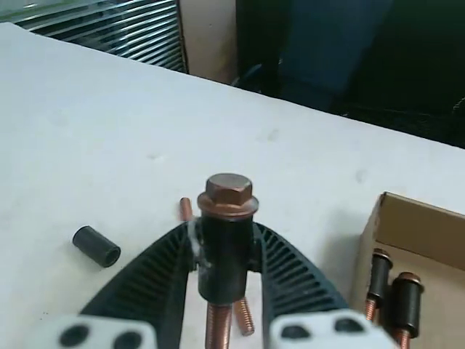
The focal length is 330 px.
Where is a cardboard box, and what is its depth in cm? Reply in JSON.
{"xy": [418, 219], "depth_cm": 24.6}
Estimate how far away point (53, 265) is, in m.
0.235
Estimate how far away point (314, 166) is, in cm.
35.1
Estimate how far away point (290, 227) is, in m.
0.280
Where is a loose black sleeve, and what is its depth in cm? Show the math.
Position in the image: (96, 246)
Edge pixels: (76, 231), (116, 261)
Apparent span = sqrt((116 - 76)^2 + (261 - 231)^2) = 50 px
True span ≈ 3.8 cm
Distance = focal length * true span / apparent span = 330 * 3.8 / 50 = 25.1 cm
